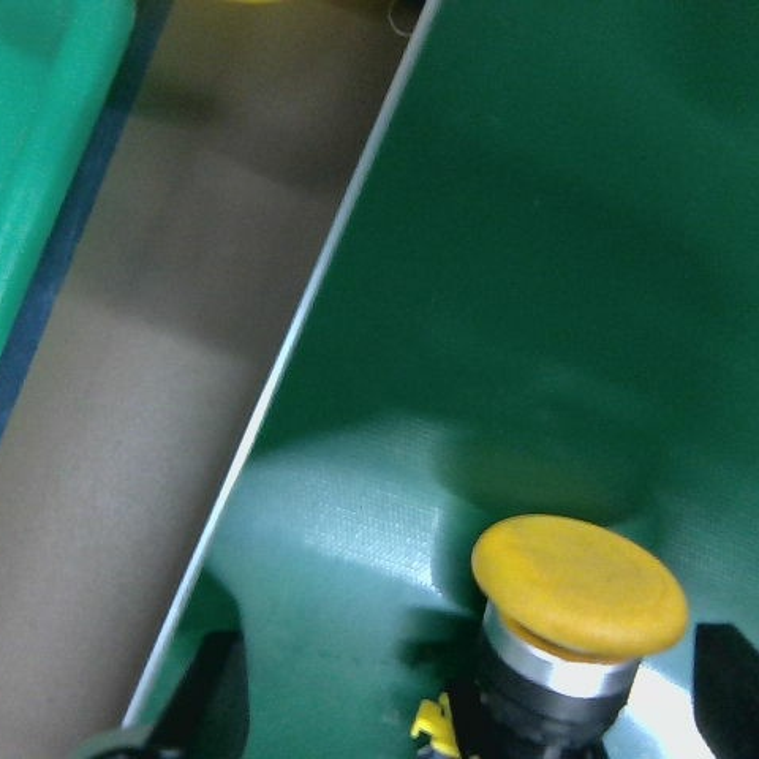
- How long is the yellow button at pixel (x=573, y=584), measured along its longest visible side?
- ~0.040 m
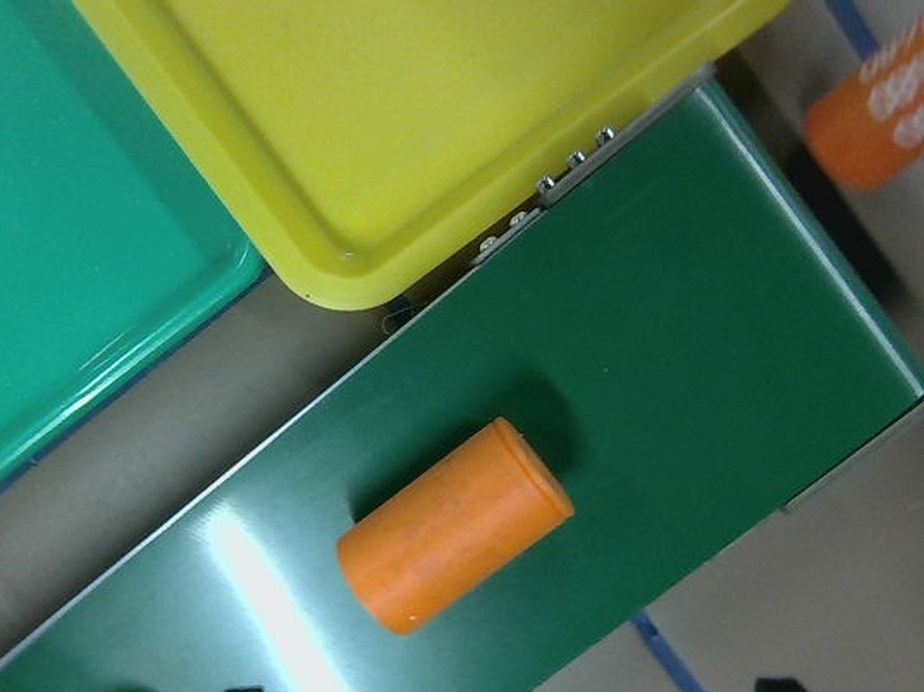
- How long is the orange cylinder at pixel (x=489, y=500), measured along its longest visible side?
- ~0.086 m
